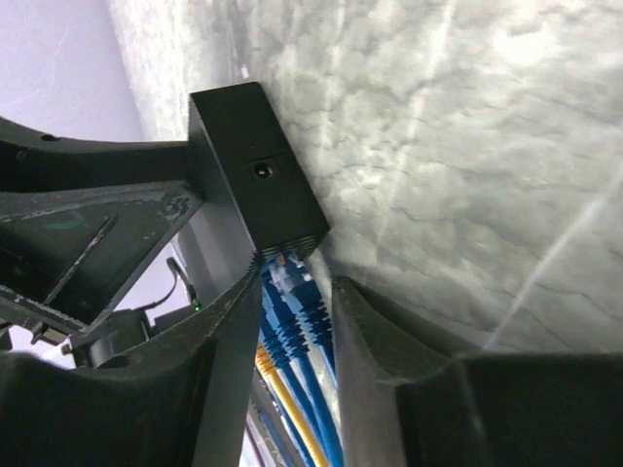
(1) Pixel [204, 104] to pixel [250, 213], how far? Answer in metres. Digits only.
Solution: 0.048
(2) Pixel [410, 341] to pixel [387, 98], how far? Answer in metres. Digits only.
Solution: 0.054
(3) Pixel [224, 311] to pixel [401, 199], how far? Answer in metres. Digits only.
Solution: 0.052
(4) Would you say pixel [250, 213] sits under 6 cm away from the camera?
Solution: no
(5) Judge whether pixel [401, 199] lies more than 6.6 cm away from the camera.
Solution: yes
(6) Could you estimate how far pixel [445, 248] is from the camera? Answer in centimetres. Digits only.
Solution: 9.5
